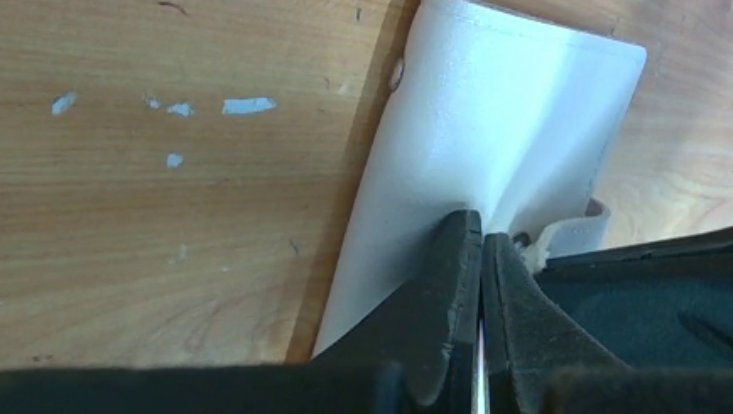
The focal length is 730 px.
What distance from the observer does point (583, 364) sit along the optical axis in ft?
0.262

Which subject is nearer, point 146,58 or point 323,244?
point 146,58

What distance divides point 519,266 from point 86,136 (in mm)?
66

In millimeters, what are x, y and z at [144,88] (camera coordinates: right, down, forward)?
(-29, -16, 101)

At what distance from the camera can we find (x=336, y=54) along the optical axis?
12.0 centimetres

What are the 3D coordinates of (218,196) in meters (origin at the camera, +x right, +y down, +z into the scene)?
(-0.022, -0.002, 0.117)

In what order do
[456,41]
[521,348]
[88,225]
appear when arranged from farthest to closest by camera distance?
1. [456,41]
2. [88,225]
3. [521,348]

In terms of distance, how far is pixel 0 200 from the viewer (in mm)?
96

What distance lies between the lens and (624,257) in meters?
0.149

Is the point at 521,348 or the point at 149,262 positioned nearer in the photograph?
the point at 521,348

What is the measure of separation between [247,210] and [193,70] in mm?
27

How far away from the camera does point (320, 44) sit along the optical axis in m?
0.117

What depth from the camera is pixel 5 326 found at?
10.4 centimetres

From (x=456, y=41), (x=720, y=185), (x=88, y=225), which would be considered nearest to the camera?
(x=88, y=225)

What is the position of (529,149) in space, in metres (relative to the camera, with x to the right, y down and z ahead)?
(0.035, -0.012, 0.152)

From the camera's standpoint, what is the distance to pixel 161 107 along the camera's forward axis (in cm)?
10.4

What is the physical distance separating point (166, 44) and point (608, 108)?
0.107 meters

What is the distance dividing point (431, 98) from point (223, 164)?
0.038 meters

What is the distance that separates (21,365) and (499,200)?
0.295ft

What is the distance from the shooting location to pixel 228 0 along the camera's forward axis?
103mm

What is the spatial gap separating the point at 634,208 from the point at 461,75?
131mm

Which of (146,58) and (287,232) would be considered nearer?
(146,58)

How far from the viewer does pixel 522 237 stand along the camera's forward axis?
0.541 ft
